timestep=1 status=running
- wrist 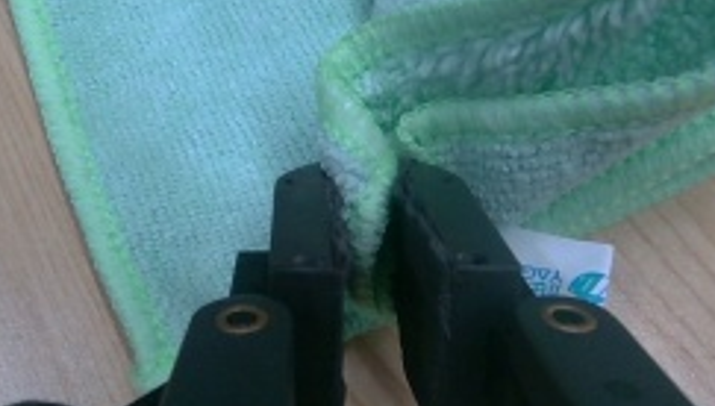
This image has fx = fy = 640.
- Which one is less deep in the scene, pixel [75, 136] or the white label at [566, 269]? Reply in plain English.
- That would be the white label at [566, 269].
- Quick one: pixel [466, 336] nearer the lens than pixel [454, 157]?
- Yep.
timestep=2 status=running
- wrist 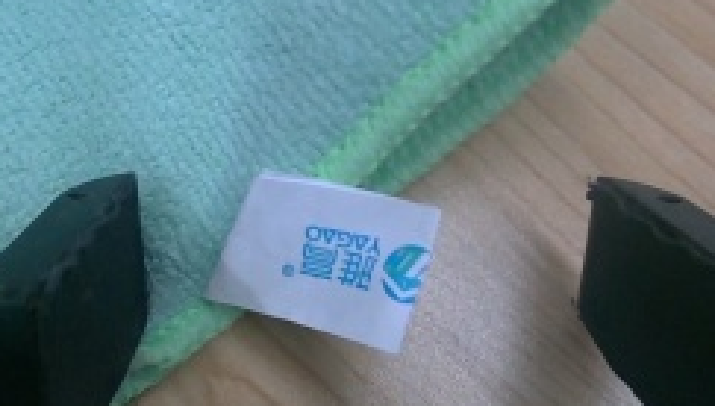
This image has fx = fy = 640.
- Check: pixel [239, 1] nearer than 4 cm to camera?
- Nope.
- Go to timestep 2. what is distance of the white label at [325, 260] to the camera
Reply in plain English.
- It's 8.5 cm away.
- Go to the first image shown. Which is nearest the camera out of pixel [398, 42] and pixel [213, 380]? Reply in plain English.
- Looks like pixel [213, 380].
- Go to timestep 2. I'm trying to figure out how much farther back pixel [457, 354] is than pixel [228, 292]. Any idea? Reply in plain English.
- It's 2.0 cm deeper.
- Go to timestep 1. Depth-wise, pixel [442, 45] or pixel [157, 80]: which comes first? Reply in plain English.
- Pixel [442, 45].
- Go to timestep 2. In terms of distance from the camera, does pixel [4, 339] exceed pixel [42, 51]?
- Nope.
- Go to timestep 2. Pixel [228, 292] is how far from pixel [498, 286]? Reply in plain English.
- approx 4.9 cm
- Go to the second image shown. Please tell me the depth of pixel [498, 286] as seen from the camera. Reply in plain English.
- 11.3 cm or so.
